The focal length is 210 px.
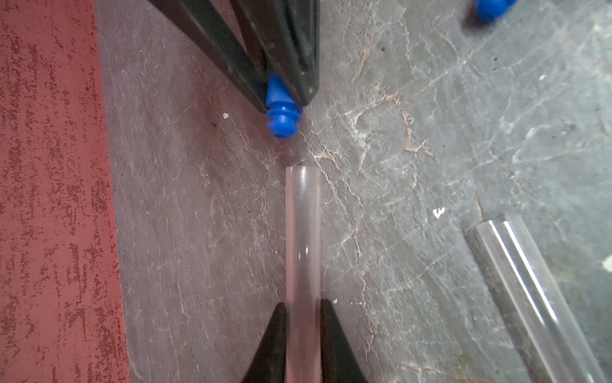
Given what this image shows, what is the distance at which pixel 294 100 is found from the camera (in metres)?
0.088

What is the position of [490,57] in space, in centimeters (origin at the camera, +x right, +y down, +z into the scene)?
(8.8, -5.8, 10.1)

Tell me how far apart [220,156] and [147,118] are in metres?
0.161

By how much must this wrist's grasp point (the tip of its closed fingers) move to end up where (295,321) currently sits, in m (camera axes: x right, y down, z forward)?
(-0.004, 0.004, 0.001)

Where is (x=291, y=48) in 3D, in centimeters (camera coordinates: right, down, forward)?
(-0.4, -4.5, 7.2)

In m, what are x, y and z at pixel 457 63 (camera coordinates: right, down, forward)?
(0.077, -0.060, 0.108)

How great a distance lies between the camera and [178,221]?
24.3 cm

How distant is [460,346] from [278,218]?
0.415 ft

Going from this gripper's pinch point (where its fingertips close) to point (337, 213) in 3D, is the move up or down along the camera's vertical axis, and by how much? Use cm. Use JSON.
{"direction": "up", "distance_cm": 3.7}

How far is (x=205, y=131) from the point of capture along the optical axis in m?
0.219

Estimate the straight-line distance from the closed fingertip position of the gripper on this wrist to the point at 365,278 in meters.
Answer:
0.051

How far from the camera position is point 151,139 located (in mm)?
278

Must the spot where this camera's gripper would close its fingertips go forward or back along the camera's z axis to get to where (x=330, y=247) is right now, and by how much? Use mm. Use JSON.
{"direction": "forward", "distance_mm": 48}

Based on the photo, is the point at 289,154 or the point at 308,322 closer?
the point at 308,322

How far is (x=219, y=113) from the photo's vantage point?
20.7 centimetres

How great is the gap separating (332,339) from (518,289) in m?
0.088

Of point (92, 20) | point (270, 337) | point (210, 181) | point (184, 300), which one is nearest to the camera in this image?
point (270, 337)

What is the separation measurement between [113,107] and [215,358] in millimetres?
382

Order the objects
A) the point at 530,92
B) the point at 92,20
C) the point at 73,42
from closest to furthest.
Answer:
the point at 530,92 → the point at 73,42 → the point at 92,20

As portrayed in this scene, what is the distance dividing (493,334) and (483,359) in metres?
0.013

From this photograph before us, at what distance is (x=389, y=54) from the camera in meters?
0.125

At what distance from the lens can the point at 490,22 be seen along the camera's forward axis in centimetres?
10.1

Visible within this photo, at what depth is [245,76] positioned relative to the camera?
3.28 inches

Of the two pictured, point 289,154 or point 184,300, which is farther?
point 184,300

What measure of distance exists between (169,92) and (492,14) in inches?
11.68

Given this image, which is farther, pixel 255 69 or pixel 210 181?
pixel 210 181

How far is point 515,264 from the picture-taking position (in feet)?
0.309
